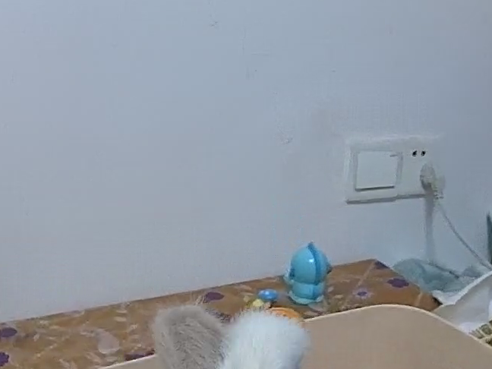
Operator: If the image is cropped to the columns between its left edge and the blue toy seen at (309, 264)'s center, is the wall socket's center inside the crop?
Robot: No
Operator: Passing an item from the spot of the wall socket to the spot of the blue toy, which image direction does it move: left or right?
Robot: Left
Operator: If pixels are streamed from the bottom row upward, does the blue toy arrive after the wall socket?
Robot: No
